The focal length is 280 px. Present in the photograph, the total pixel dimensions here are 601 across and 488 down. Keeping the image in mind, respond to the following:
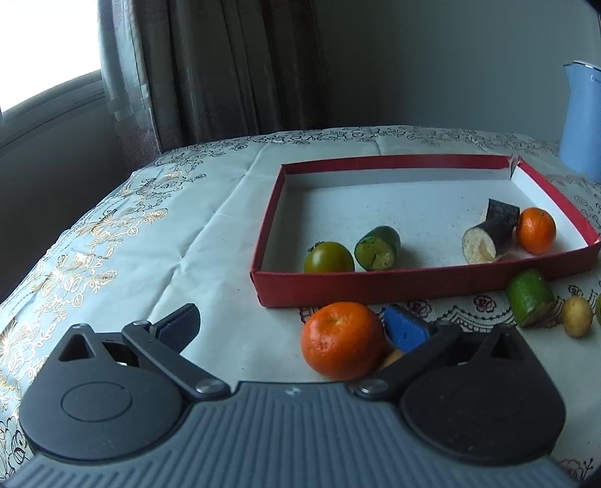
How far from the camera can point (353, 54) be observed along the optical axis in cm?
99.0

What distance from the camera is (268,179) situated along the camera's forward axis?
36.7 centimetres

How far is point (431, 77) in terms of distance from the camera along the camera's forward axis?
870 mm

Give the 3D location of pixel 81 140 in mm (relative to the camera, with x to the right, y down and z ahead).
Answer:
(-588, -273, 580)

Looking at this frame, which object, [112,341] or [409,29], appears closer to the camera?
[112,341]

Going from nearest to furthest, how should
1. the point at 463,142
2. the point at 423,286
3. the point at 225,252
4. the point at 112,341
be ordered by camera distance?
the point at 112,341, the point at 423,286, the point at 225,252, the point at 463,142

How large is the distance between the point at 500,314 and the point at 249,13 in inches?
38.49

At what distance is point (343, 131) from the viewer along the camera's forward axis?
1.735ft

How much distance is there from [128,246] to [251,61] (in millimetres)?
752

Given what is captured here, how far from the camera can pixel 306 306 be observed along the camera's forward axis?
0.19 metres

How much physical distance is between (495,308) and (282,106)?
1.05 metres

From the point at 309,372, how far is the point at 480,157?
321mm

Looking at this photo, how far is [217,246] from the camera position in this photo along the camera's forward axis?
258 millimetres

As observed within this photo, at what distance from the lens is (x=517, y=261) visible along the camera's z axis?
143mm

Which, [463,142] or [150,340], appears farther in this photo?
[463,142]

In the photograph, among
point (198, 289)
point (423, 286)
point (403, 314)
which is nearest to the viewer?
point (403, 314)

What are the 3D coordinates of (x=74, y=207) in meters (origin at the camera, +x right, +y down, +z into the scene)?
(-0.616, -0.089, 0.609)

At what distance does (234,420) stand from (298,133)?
1.857ft

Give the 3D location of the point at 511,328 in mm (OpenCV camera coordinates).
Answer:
(82, 34, 78)

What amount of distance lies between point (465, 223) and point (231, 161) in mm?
366

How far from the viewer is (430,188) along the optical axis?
293mm

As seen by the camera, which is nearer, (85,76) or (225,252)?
(225,252)

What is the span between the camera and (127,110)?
1.932 ft
